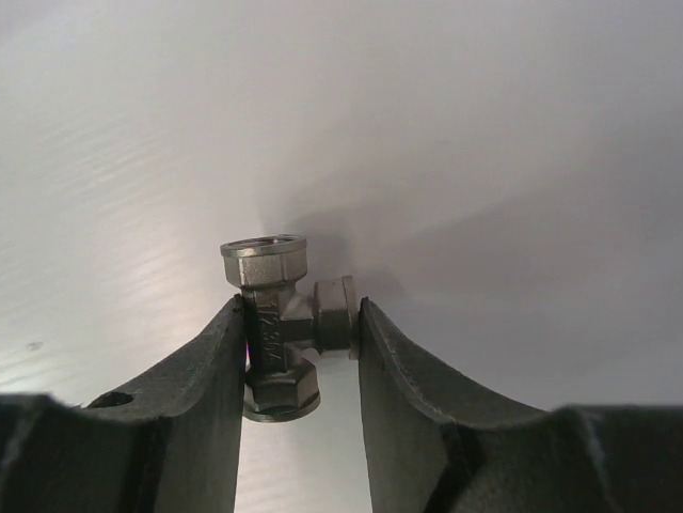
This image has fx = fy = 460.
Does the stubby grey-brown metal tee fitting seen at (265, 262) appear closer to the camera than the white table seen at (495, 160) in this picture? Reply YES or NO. YES
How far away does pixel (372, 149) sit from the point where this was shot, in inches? Pixel (372, 149) sits about 6.3 in away.
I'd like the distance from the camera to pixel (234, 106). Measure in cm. It's 16.1 cm away.
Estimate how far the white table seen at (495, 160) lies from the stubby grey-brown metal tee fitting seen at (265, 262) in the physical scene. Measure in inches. Estimated: 3.4 in.
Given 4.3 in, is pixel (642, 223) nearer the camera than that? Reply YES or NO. NO
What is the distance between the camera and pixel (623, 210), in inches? The camera is 6.2 in from pixel (623, 210).
